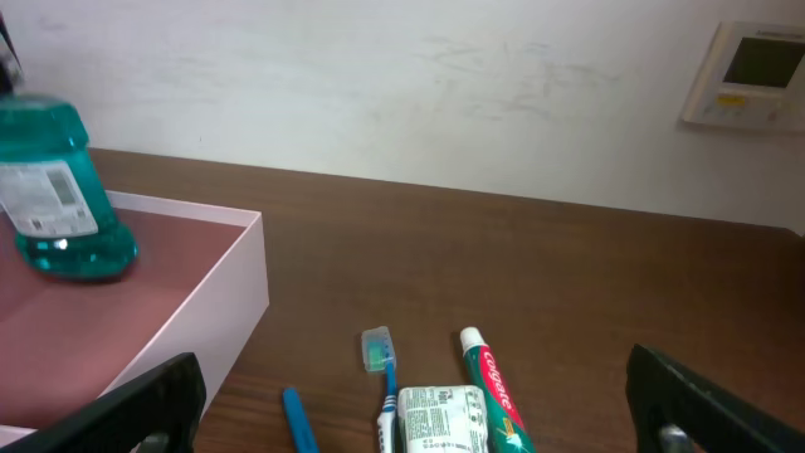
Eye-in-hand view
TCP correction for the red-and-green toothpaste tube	Right by 67 mm; down by 151 mm
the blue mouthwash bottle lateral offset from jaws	Left by 242 mm
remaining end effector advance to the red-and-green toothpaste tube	107 mm
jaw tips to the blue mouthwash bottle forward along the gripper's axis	196 mm
